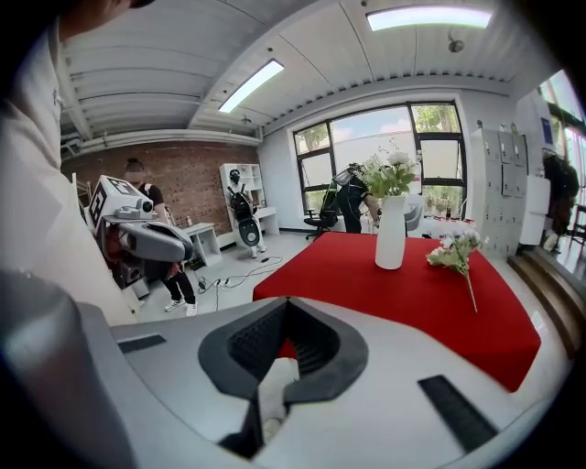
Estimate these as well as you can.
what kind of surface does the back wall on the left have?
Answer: It's exposed brick in a reddish-brown colour.
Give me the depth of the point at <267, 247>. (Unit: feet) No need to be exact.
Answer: ~10 feet.
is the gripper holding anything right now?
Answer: Nothing that I can see.
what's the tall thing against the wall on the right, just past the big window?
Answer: It's a bank of grey lockers or metal cabinets.
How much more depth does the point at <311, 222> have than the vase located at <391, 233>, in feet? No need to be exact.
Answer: ~8 feet.
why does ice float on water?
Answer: Water expands as it freezes, so ice is less dense than liquid water.
